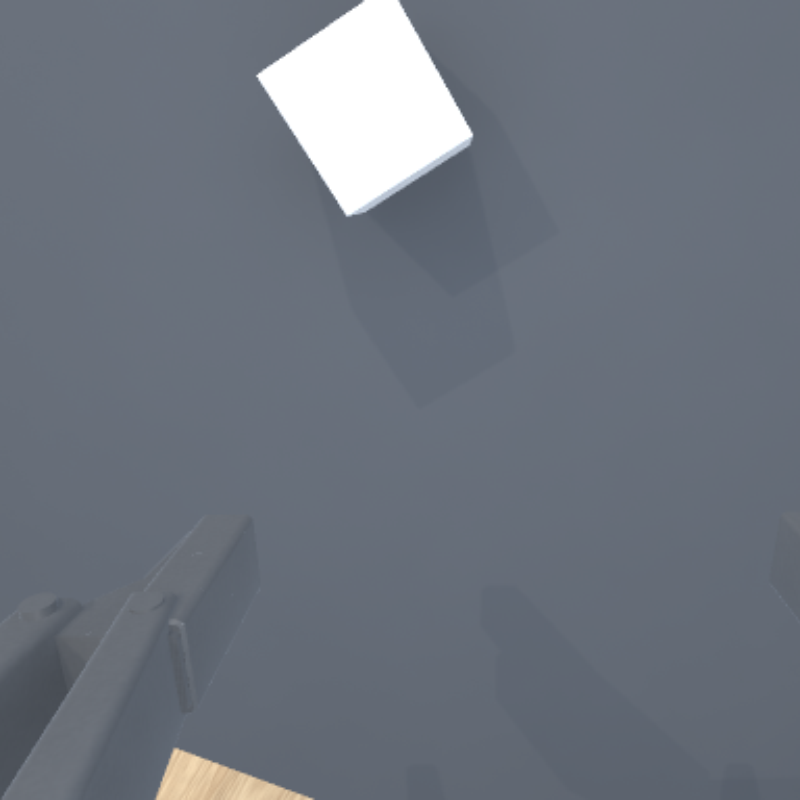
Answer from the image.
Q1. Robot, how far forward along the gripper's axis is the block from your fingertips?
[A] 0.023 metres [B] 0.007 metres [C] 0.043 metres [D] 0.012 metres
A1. C

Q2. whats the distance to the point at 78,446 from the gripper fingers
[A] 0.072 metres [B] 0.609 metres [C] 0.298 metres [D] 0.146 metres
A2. D

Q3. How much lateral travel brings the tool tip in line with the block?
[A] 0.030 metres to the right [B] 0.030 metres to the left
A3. B

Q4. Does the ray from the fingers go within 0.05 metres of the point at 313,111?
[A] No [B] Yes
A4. A

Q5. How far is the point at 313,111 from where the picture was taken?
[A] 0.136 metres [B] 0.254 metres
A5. A

